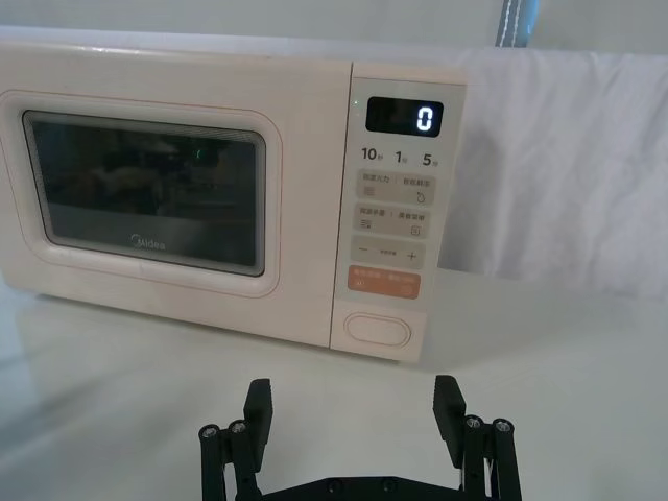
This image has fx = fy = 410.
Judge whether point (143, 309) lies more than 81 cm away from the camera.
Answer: No
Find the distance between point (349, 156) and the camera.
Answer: 30.8 cm
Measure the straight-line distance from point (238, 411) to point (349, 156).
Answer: 21.3 cm
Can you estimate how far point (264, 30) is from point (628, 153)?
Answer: 59.4 cm
